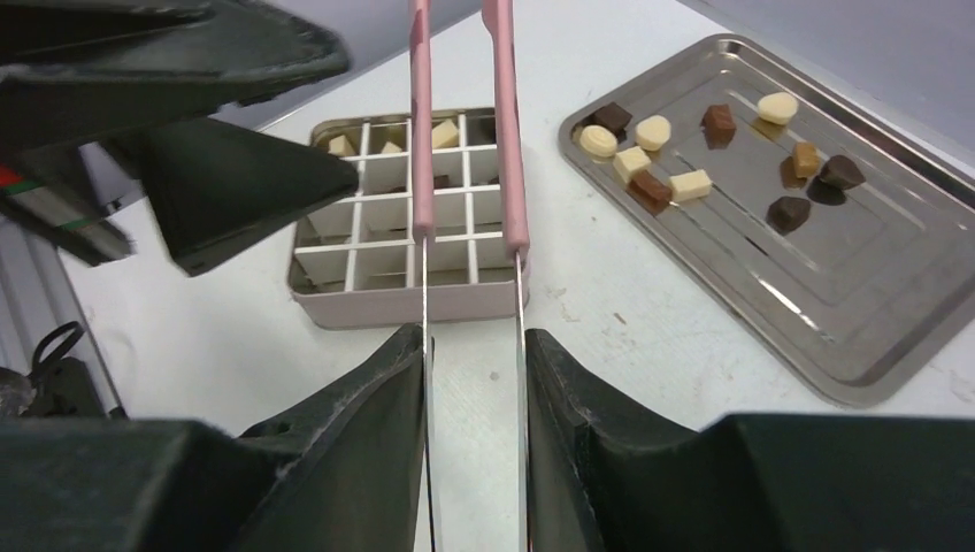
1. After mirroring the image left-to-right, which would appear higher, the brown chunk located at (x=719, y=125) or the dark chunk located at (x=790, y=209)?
the brown chunk
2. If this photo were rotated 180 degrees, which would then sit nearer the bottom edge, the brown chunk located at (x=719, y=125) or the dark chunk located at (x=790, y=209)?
the brown chunk
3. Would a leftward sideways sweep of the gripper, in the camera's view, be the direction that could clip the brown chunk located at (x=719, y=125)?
no
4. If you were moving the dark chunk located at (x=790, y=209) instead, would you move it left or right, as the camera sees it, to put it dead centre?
left
